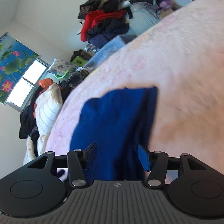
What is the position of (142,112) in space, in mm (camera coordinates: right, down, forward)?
(48, 0, 201)

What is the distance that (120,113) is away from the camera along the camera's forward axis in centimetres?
23.0

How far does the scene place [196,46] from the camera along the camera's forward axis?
184 millimetres

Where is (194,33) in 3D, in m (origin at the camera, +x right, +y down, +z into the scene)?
(0.178, -0.174, 0.200)

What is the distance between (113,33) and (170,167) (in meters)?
1.509

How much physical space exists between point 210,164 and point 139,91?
6.73 inches

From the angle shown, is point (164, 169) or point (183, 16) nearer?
point (164, 169)

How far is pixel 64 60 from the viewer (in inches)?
97.17

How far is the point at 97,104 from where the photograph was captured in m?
0.315

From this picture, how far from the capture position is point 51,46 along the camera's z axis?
7.587 feet

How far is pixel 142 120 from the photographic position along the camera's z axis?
195mm

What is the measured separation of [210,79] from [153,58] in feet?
0.547

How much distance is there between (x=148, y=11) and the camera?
3.713 ft

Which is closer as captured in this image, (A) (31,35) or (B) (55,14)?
(B) (55,14)

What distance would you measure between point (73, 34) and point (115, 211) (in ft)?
8.815

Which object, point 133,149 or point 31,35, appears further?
point 31,35

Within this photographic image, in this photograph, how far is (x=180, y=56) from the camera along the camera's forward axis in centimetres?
21.0
